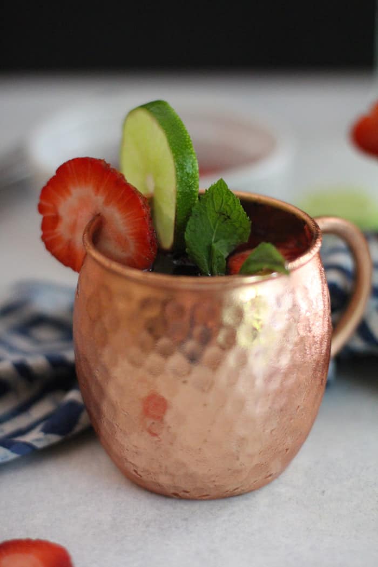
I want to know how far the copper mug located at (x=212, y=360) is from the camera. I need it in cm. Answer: 33.2cm.
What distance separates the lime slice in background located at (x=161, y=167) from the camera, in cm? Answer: 35.9cm.
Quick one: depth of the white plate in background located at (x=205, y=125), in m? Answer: 0.652m.
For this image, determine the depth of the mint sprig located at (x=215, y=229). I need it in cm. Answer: 35.5cm.
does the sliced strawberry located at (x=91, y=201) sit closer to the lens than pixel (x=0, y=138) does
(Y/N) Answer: Y.
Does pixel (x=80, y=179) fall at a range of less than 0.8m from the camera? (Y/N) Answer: Y.
